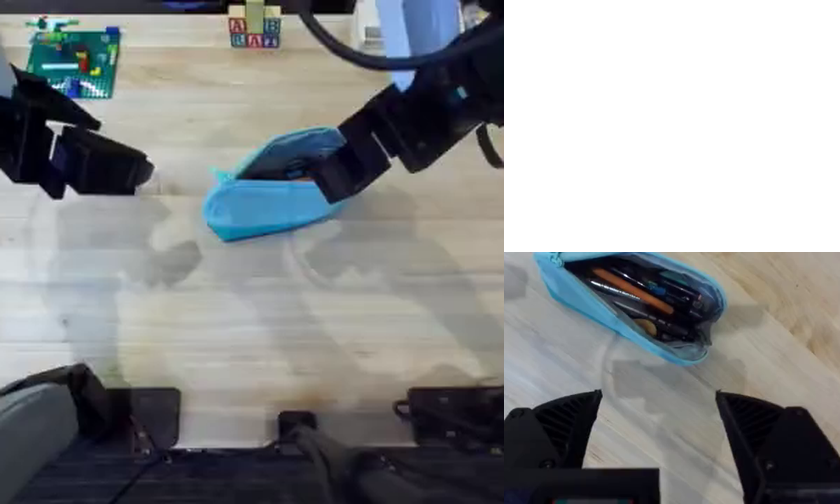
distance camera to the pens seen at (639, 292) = 31.1 cm
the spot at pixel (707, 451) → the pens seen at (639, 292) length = 26.4 cm
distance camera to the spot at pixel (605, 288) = 31.0 cm
